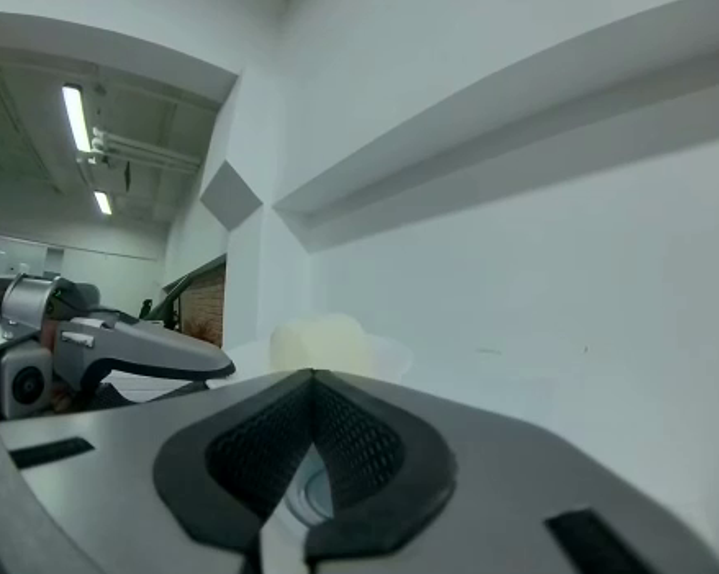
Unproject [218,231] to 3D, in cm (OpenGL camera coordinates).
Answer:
(-93.7, 35.8, -145.0)

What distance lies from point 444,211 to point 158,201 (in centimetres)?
518.1

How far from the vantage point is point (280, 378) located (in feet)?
0.331

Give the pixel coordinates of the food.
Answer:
(323,339)

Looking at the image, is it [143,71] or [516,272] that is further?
[143,71]

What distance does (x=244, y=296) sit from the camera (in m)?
0.832

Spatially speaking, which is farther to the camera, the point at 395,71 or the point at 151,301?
the point at 151,301

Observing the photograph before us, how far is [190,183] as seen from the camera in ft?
9.134

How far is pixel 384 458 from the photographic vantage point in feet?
0.235

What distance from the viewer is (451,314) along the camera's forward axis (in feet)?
1.732

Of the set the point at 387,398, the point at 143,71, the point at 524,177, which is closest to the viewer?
the point at 387,398

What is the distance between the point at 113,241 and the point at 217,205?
5074 millimetres

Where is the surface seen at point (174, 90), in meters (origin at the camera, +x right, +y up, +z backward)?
(-1.813, 1.948, -1.567)

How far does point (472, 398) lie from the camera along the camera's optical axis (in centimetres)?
48.0

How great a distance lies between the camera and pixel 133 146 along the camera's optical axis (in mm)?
1804

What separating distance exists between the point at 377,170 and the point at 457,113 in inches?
10.27

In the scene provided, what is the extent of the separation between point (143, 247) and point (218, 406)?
233.52 inches

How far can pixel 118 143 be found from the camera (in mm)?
1669
